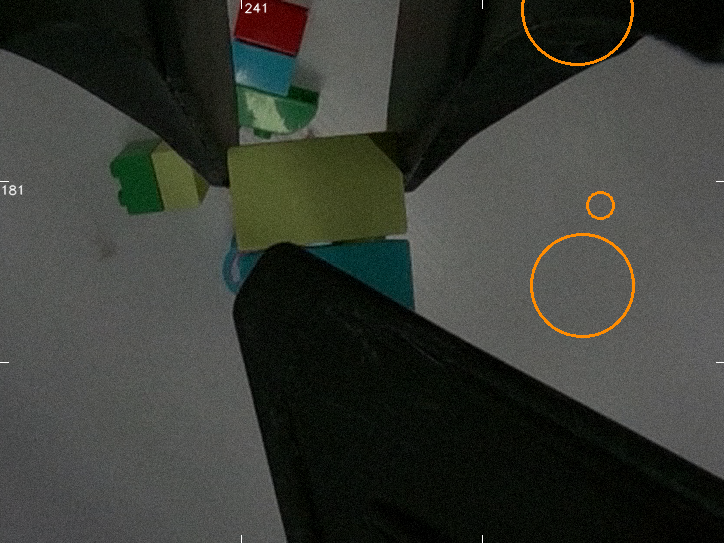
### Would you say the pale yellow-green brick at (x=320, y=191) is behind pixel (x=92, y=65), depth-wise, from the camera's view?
yes

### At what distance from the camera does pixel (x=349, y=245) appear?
125 mm

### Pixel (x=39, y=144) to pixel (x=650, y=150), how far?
331 mm

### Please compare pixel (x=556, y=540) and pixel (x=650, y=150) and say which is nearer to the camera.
pixel (x=556, y=540)

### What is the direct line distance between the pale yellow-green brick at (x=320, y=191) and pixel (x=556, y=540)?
70 mm

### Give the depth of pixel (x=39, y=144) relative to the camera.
363 mm

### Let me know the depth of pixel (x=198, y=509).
482 mm

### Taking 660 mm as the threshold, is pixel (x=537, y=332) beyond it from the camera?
no

